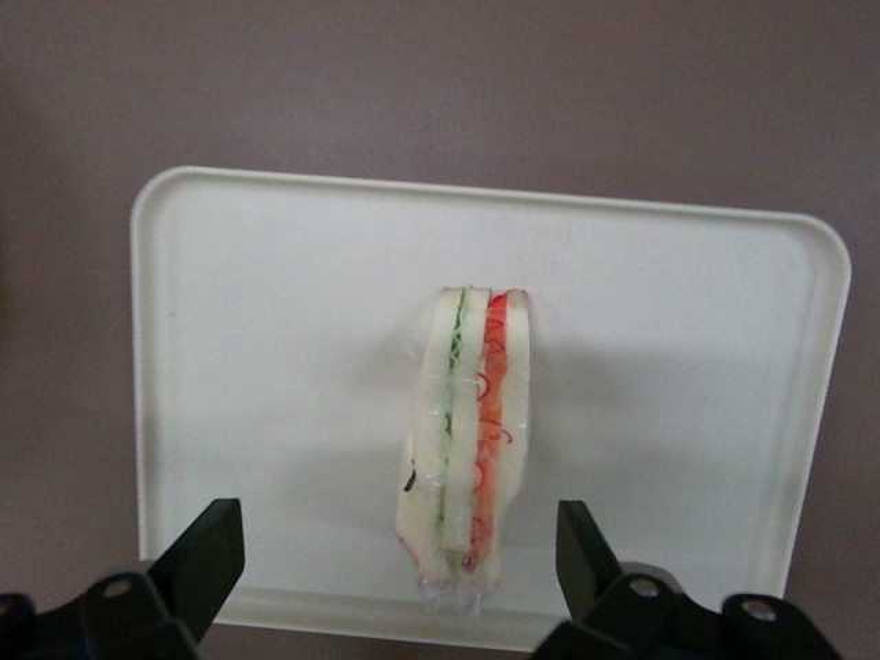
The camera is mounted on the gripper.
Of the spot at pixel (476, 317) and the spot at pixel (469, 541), the spot at pixel (469, 541) is higher.
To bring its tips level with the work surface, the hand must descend 0.138 meters.
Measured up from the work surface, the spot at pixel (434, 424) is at 0.063 meters.
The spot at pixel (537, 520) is 0.000 meters above the work surface.
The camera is 0.290 meters above the work surface.
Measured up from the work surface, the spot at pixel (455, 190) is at 0.000 meters.
